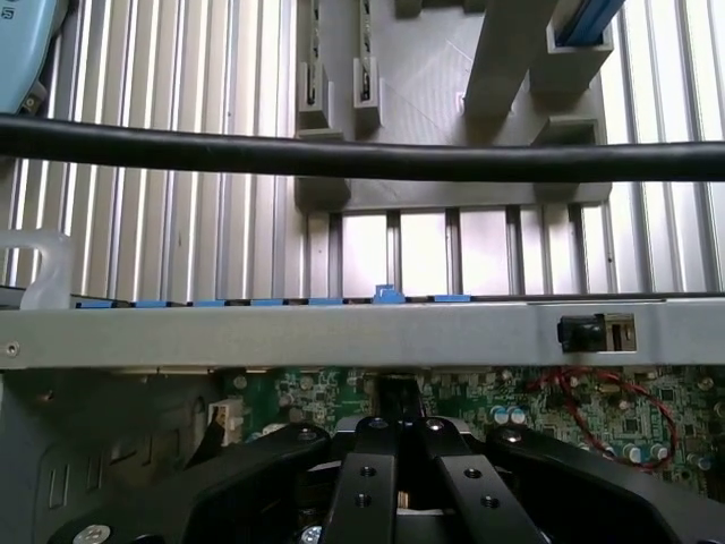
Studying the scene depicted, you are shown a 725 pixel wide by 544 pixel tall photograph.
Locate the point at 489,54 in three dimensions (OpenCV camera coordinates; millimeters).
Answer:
(68, -118, 236)

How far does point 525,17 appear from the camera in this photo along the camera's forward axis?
203 mm

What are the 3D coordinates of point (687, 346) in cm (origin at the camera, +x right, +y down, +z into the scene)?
(8.3, 1.8, 11.3)

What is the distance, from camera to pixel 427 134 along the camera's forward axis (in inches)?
11.79

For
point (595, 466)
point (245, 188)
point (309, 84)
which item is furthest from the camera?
point (245, 188)

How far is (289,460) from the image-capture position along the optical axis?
0.099m

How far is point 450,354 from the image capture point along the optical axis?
0.385 feet

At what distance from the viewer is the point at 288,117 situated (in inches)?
12.46

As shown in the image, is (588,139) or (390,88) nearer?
(588,139)

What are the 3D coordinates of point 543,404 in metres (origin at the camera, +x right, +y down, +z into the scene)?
(0.105, 0.073, 0.255)

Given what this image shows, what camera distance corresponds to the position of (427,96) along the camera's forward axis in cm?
30.4

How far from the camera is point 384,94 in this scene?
1.006ft

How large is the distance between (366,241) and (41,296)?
186mm

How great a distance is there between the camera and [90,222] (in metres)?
0.316

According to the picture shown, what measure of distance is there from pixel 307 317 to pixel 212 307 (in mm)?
28

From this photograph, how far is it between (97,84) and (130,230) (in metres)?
0.121

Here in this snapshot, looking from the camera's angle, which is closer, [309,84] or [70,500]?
[70,500]

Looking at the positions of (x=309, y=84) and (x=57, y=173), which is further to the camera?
(x=57, y=173)

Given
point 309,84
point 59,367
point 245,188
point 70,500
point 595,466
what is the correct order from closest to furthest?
point 595,466
point 59,367
point 70,500
point 309,84
point 245,188

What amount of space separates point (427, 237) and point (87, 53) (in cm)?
29.6

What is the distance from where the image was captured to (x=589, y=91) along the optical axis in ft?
0.969

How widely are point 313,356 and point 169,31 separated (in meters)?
0.329

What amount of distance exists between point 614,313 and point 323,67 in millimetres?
251
